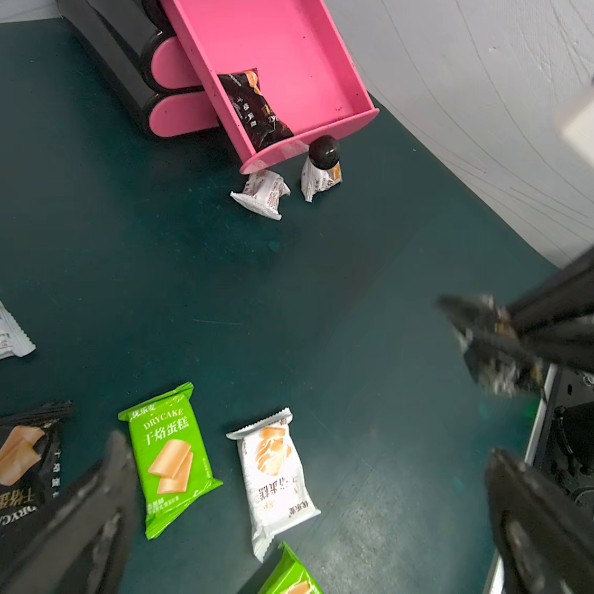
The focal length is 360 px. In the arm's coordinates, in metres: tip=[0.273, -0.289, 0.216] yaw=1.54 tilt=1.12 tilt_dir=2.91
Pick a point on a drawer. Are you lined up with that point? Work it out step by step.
Drawer: pixel (297, 39)
Going straight down, the gripper lands at: (203, 508)
Error right in the image ≈ 0.011 m
Error up in the image ≈ 0.377 m
Image right, in the arm's axes = (cos(yaw), sin(yaw)) = (cos(1.54), sin(1.54)) = (0.031, 1.000)
Image up, in the arm's axes = (-sin(yaw), cos(yaw)) = (-1.000, 0.031)
Move = error right · image right + error up · image up = 0.011 · (0.031, 1.000) + 0.377 · (-1.000, 0.031) = (-0.377, 0.023) m
Goal = tip + move = (0.273, -0.289) + (-0.377, 0.023) = (-0.104, -0.266) m
Distance to move = √((-0.377)² + 0.023²) = 0.378 m
Lined up (within 0.02 m)? 0.378 ≥ 0.02, so no
